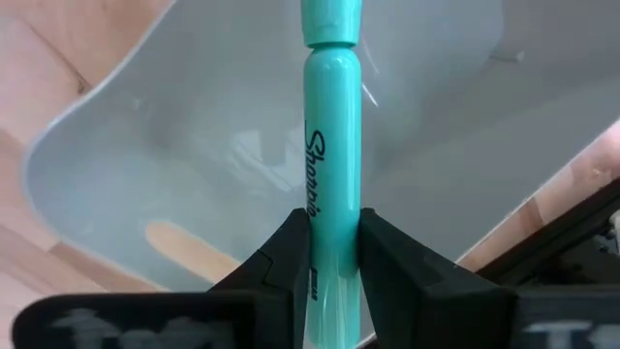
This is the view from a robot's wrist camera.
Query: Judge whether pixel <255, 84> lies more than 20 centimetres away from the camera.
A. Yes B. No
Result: B
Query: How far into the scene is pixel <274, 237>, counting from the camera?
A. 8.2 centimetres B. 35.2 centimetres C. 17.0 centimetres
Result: A
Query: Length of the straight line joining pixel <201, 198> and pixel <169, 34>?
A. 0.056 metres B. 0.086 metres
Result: B
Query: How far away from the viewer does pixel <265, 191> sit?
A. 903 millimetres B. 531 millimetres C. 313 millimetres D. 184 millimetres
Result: D
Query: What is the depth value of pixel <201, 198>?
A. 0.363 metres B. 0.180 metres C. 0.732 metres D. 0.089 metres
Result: B
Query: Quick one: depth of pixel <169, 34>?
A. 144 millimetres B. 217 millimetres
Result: A
